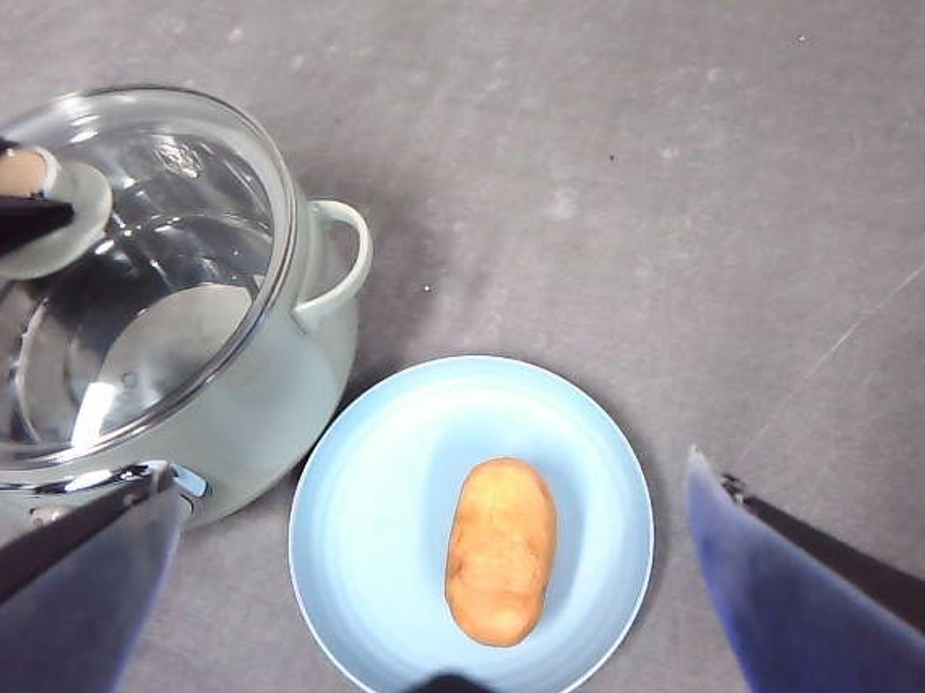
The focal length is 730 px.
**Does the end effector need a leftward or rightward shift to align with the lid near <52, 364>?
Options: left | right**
left

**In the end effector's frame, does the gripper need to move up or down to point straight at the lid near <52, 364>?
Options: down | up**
down

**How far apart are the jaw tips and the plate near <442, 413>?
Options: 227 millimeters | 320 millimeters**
320 millimeters

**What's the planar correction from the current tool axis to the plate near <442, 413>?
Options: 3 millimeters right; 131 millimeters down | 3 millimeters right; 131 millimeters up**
3 millimeters right; 131 millimeters down

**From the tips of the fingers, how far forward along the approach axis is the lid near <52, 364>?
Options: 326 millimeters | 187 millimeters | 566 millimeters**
326 millimeters

